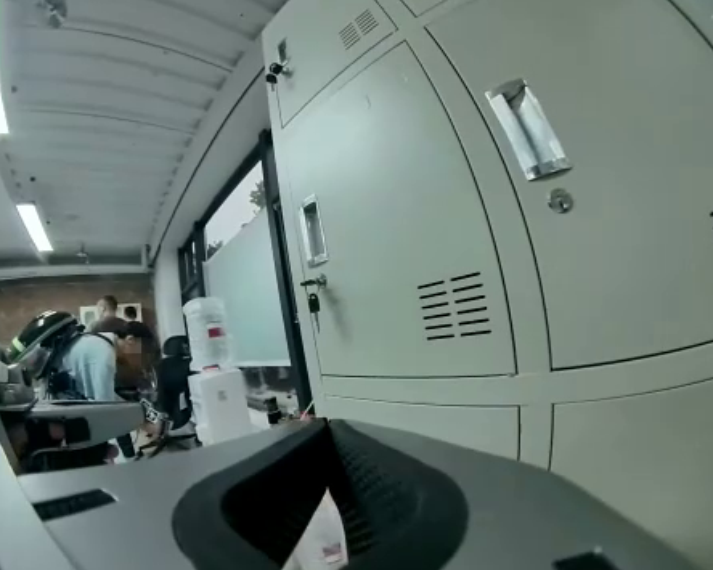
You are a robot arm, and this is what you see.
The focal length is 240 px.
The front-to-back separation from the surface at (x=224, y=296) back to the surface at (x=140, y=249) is 1.0 m.
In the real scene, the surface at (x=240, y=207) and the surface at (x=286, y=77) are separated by 2.1 m, point to point.
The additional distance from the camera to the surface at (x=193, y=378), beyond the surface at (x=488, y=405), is 1.1 m.
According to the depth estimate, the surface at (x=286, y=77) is 0.4 m from the camera.
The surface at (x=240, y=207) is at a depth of 2.2 m.
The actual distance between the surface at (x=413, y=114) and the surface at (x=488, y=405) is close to 0.3 m.
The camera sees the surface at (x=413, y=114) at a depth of 0.3 m.
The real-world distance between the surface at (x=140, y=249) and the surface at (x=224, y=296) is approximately 2.8 m.
